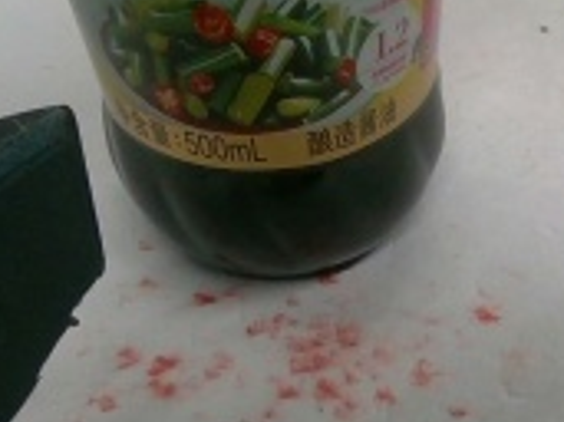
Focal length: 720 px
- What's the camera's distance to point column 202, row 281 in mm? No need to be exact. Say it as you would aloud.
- one hundred ninety millimetres
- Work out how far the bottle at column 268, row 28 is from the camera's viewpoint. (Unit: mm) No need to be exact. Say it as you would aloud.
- one hundred thirty-five millimetres
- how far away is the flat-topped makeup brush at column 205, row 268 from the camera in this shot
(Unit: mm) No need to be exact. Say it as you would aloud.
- not found
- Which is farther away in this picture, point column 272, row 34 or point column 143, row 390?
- point column 143, row 390
